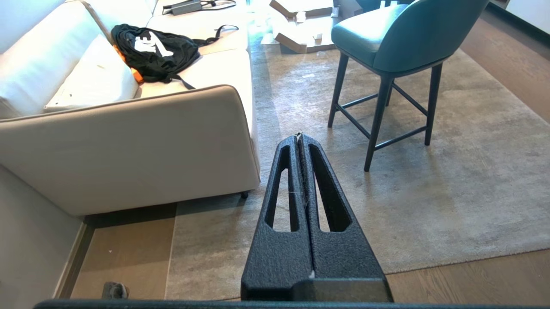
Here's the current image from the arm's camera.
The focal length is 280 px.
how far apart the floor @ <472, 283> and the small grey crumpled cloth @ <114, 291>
about 4.4 feet
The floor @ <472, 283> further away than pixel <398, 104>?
no
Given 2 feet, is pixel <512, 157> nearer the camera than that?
no
